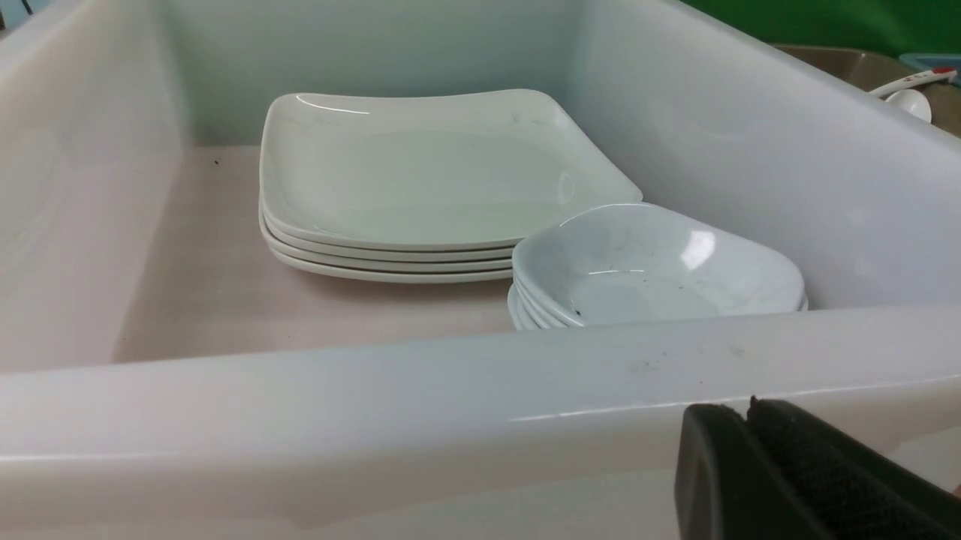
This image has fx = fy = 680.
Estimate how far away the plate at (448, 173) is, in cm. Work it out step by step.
Real span ≈ 24.2 cm
Edge pixels: (260, 174), (616, 168)
Span in pixels = √((616 − 260)² + (174 − 168)²) = 356 px
Distance = focal length × real span ÷ span in pixels = 680 × 24.2 ÷ 356 = 46.2 cm
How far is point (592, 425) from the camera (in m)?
0.13
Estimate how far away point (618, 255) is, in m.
0.38
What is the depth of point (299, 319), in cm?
38.1
